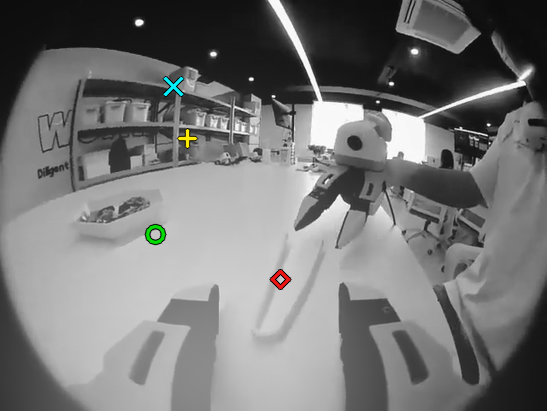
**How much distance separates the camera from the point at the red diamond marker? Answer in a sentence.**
The point at the red diamond marker sits about 16.1 cm away.

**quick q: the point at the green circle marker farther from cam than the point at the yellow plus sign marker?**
no

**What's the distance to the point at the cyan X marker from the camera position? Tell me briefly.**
Maybe 174.4 cm.

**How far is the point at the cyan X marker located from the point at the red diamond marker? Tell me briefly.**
270.2 cm or so.

